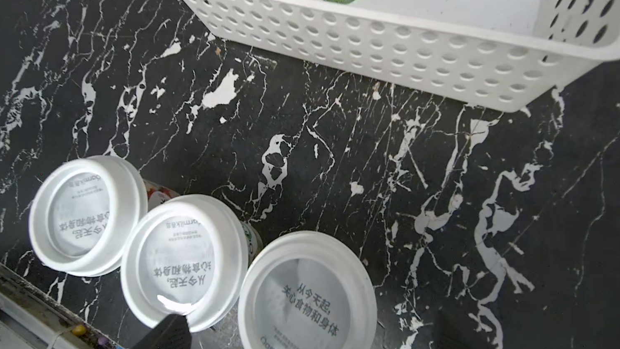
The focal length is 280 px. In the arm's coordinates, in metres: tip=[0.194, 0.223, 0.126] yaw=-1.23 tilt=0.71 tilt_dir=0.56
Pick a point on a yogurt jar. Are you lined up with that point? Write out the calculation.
Yogurt jar: at (308, 300)
Going straight down, the gripper lands at: (331, 299)
Error right in the image: about -0.012 m
Error up in the image: about -0.002 m
Image right, in the arm's axes = (cos(yaw), sin(yaw)) = (cos(-1.23), sin(-1.23)) = (0.334, -0.942)
Image up, in the arm's axes = (-sin(yaw), cos(yaw)) = (0.942, 0.334)
Move = error right * image right + error up * image up = -0.012 * (0.334, -0.942) + (-0.002) * (0.942, 0.334) = (-0.006, 0.011) m
Goal = tip + move = (0.194, 0.223) + (-0.006, 0.011) = (0.188, 0.234) m
Distance to move = sqrt((-0.006)^2 + 0.011^2) = 0.013 m
Lined up (within 0.02 m)? 0.013 < 0.02, so yes
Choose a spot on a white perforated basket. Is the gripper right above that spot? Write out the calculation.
White perforated basket: at (488, 14)
Going straight down, the gripper lands at: (331, 299)
Error right in the image: about 0.120 m
Error up in the image: about 0.190 m
Image right, in the arm's axes = (cos(yaw), sin(yaw)) = (cos(-1.23), sin(-1.23)) = (0.334, -0.942)
Image up, in the arm's axes = (-sin(yaw), cos(yaw)) = (0.942, 0.334)
Move = error right * image right + error up * image up = 0.120 * (0.334, -0.942) + 0.190 * (0.942, 0.334) = (0.219, -0.050) m
Goal = tip + move = (0.194, 0.223) + (0.219, -0.050) = (0.413, 0.173) m
Distance to move = sqrt(0.219^2 + (-0.050)^2) = 0.225 m
Lined up (within 0.02 m)? 0.225 >= 0.02, so no
